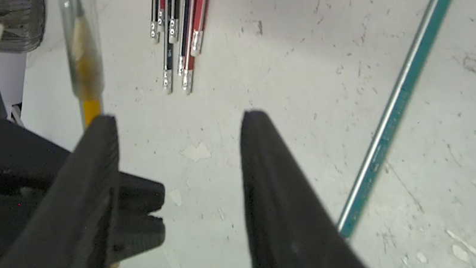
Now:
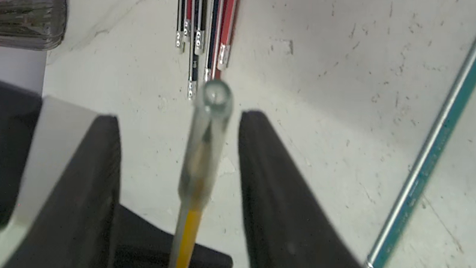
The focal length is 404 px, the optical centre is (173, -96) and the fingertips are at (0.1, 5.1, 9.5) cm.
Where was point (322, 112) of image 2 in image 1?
[290, 88]
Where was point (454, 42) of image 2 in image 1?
[410, 9]
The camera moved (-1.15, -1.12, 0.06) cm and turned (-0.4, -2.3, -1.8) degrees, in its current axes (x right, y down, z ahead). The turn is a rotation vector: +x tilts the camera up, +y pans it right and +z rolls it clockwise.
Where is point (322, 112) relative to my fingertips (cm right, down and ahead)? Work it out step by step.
Same point in image 1: (290, 88)
Lens distortion: small, but non-square pixels can throw off triangulation
Estimated depth ≈ 24.4 cm
Right of the camera ≈ 9.0 cm
Down from the camera ≈ 11.7 cm
From the fingertips = (right, down, depth) - fingertips = (9.0, 11.7, 24.4) - (0.1, 5.1, 9.5) = (8.9, 6.6, 14.9) cm
Is that point where the fingertips would close? no
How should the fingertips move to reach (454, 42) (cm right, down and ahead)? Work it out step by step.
Same point in image 1: (410, 9)
Lens distortion: small
Without the rotation = (410, 9) rotated by (0.4, 2.3, 1.8) degrees = (428, 16)
Shift in x = 428 - 454 = -26 px
Pixels from centre = 428 - 173 = 255 px
Depth = (focal length · move right - pixels from centre · move ahead) / shift = (404 · (-1.15) - 255 · 0.06) / (-26) = (-464.6 - 15.3) / (-26) = -479.9 / (-26) = 18.5 cm
Right of the camera ≈ 12.9 cm
Down from the camera ≈ 5.9 cm
From the fingertips = (right, down, depth) - fingertips = (12.9, 5.9, 18.5) - (0.1, 5.1, 9.5) = (12.8, 0.8, 9.0) cm
Is that point where the fingertips would close? no
